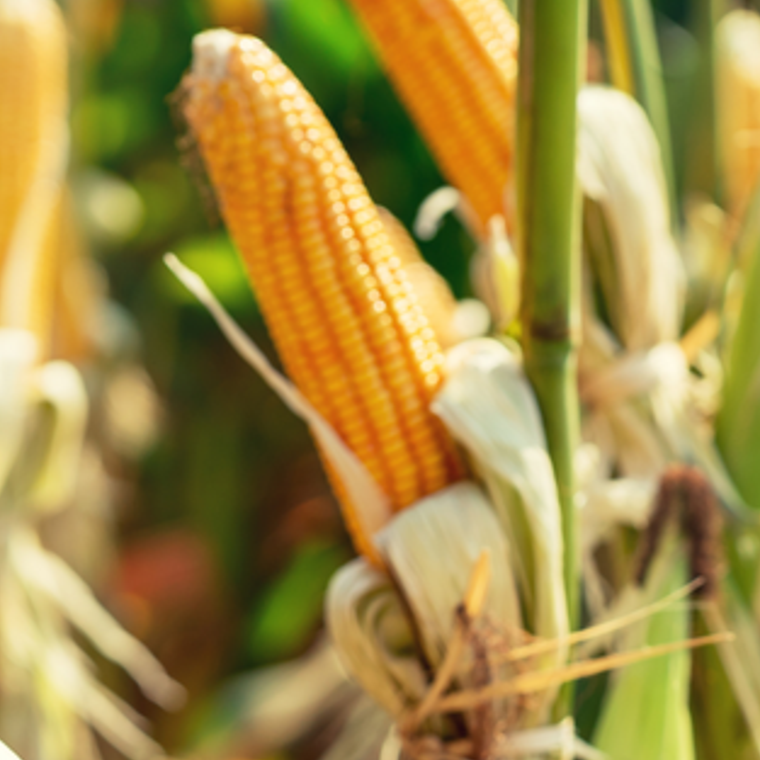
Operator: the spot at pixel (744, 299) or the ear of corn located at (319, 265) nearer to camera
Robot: ear of corn located at (319, 265)
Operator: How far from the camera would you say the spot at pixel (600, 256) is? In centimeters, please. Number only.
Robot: 77
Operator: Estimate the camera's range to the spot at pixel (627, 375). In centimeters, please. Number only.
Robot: 76
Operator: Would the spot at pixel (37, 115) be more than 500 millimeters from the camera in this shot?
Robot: Yes
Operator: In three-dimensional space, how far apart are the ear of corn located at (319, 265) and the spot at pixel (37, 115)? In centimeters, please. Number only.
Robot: 37
